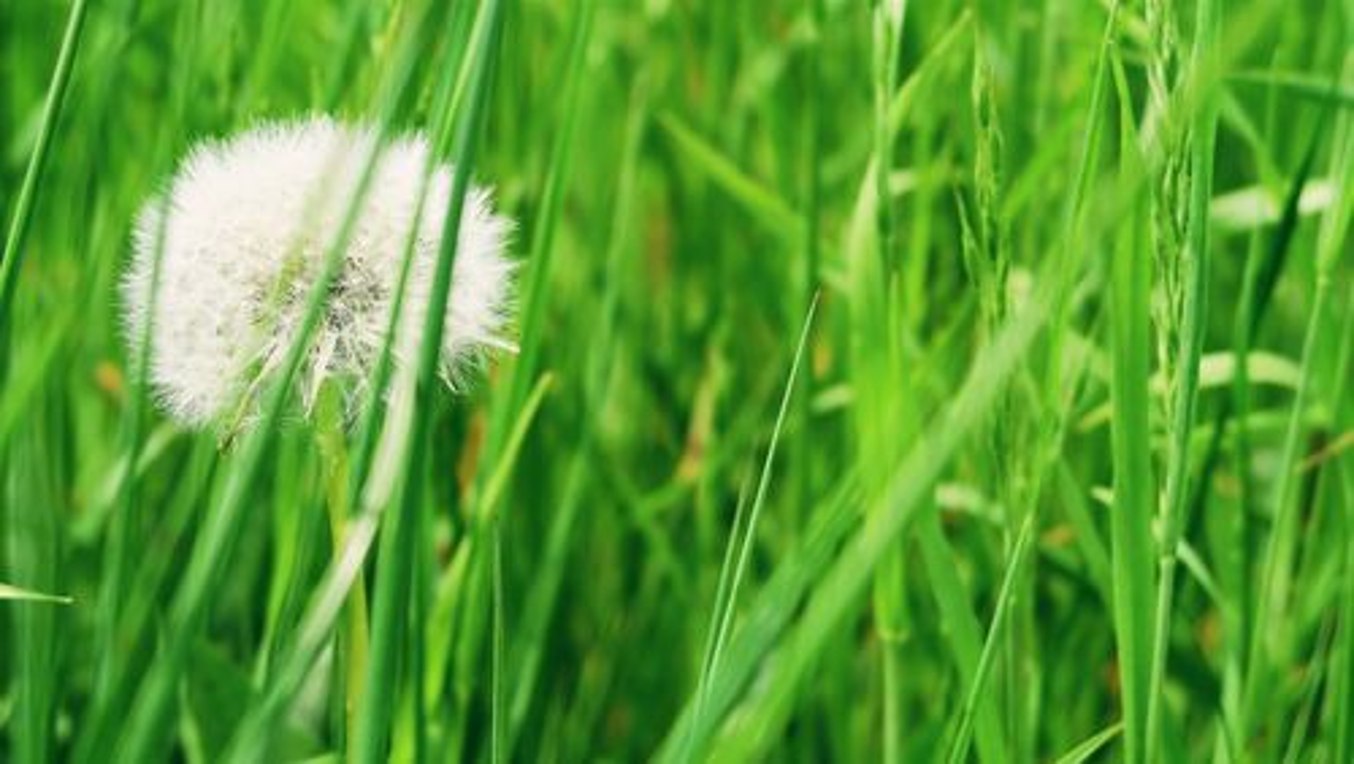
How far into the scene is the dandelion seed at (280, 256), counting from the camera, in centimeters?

approximately 29.3 centimeters

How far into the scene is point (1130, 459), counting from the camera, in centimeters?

approximately 29.9 centimeters

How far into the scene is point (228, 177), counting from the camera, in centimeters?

approximately 30.5 centimeters

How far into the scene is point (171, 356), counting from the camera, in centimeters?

approximately 30.2 centimeters

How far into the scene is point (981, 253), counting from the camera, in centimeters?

approximately 30.9 centimeters

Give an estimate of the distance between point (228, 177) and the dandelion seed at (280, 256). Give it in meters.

approximately 0.017 meters

